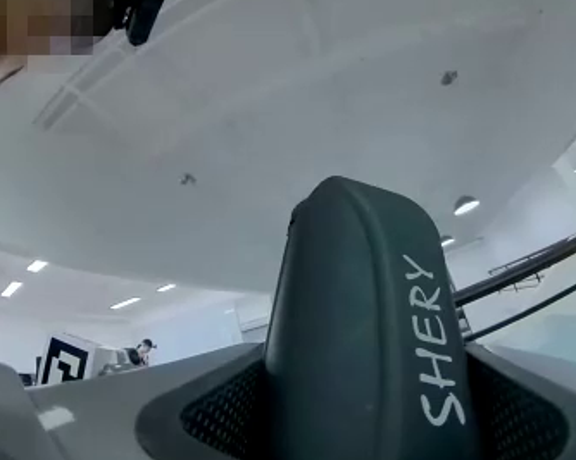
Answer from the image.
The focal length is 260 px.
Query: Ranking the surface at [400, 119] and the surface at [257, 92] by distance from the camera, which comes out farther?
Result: the surface at [400, 119]
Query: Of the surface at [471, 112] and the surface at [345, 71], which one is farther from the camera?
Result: the surface at [471, 112]
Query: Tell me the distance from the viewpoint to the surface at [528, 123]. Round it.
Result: 2.8 m
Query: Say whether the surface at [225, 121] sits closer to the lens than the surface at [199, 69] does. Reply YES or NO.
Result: NO
